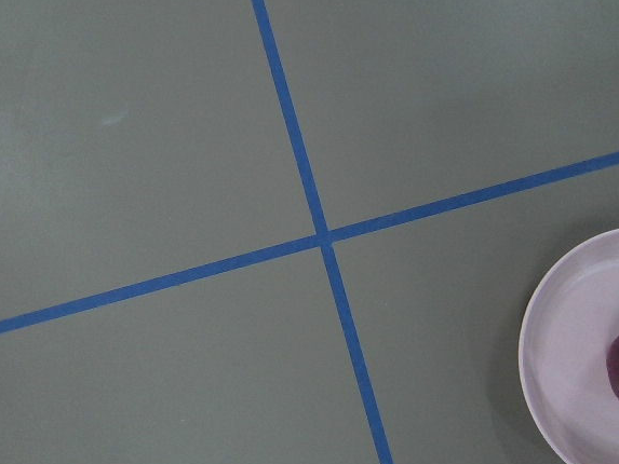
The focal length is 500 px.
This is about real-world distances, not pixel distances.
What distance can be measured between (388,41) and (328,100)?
0.072 meters

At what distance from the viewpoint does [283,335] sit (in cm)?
40.4

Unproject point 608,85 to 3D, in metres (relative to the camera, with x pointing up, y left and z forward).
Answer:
(0.122, -0.249, 0.418)

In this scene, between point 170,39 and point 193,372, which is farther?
point 170,39

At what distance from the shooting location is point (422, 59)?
0.424 metres

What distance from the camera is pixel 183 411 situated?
400 millimetres

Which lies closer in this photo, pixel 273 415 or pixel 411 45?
pixel 273 415

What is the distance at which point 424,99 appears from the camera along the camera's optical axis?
421 mm

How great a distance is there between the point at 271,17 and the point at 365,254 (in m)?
0.217

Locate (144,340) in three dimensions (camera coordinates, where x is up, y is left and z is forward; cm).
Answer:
(-8.8, 13.4, 40.6)

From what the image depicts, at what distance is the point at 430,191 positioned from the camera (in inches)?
16.26

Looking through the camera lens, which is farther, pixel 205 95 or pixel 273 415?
pixel 205 95

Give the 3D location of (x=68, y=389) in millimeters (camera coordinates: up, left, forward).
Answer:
(-127, 195, 403)

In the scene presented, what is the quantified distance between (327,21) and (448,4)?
0.339 ft

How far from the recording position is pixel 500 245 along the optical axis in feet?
1.337

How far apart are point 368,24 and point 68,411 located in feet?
1.328

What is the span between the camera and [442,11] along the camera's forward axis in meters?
0.428

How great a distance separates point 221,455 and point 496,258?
27.1 cm

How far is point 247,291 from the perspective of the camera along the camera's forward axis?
408 millimetres

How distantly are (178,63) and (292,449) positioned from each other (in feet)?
1.091

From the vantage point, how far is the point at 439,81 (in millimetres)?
422
